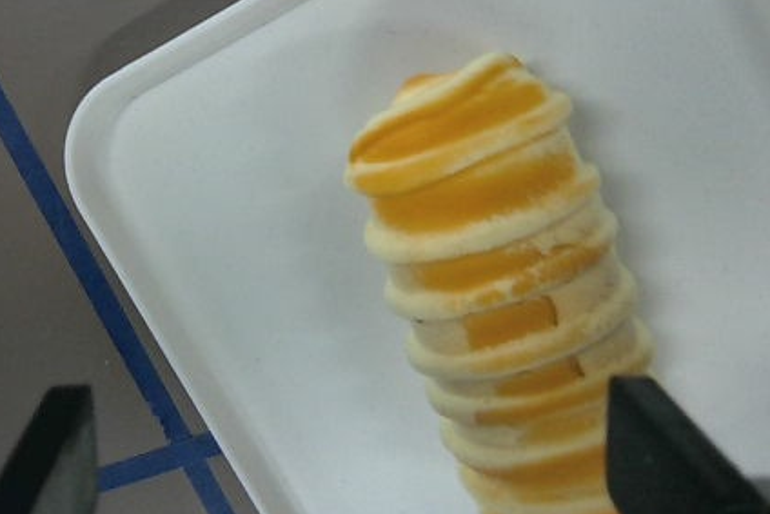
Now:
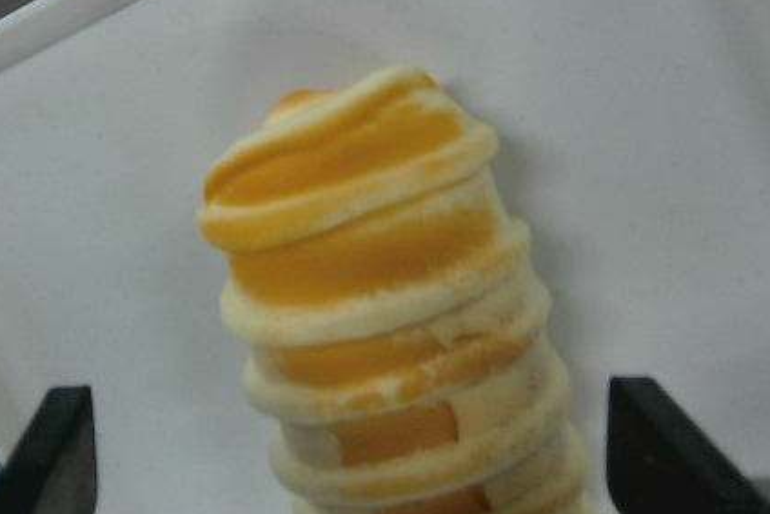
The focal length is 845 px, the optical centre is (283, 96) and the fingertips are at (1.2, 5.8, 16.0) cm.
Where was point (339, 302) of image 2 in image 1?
[465, 226]
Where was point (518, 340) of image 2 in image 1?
[598, 247]
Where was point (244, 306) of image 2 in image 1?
[388, 236]
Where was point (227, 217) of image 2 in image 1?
[375, 170]
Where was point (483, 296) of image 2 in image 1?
[570, 216]
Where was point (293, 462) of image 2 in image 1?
[428, 354]
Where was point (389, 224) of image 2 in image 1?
[498, 166]
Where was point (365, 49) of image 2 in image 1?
[464, 41]
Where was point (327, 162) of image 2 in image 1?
[450, 124]
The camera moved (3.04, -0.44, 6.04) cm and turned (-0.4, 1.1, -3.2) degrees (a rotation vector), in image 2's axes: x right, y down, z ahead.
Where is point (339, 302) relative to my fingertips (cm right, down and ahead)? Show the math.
In image 1: (465, 226)
Lens distortion: small
Corrected for the turn = (465, 226) rotated by (0.4, -1.1, 3.2) degrees = (441, 229)
Disparity in x = 441 − 339 = 102 px
Pixels from centre = 441 − 283 = 158 px
Depth = (focal length × move right − pixels from centre × move ahead) ÷ disparity = (845 × 3.04 − 158 × 6.04) ÷ 102 = (2568.8 − 954.32) ÷ 102 = 1614.48 ÷ 102 = 15.8 cm
Right of the camera = (x − centre x) × depth ÷ focal length = (339 − 283) × 15.8 ÷ 845 = 1.0 cm
Down from the camera = (y − centre y) × depth ÷ focal length = (302 − 96) × 15.8 ÷ 845 = 3.9 cm
From the fingertips = (right, down, depth) − fingertips = (1.0, 3.9, 15.8) − (1.2, 5.8, 16.0) = (-0.2, -1.9, -0.2) cm
Between the fingers? no
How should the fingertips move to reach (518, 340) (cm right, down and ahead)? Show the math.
In image 1: (598, 247)
Lens distortion: small
Corrected for the turn = (598, 247) rotated by (0.4, -1.1, 3.2) degrees = (571, 257)
Disparity in y = 257 − 340 = -83 px
Pixels from centre = 257 − 96 = 161 px
Depth = (focal length × move down − pixels from centre × move ahead) ÷ disparity = (845 × (-0.44) − 161 × 6.04) ÷ (-83) = (-371.8 − 972.44) ÷ (-83) = -1344.24 ÷ (-83) = 16.2 cm
Right of the camera = (x − centre x) × depth ÷ focal length = (518 − 283) × 16.2 ÷ 845 = 4.5 cm
Down from the camera = (y − centre y) × depth ÷ focal length = (340 − 96) × 16.2 ÷ 845 = 4.7 cm
From the fingertips = (right, down, depth) − fingertips = (4.5, 4.7, 16.2) − (1.2, 5.8, 16.0) = (3.3, -1.1, 0.2) cm
Between the fingers? maybe
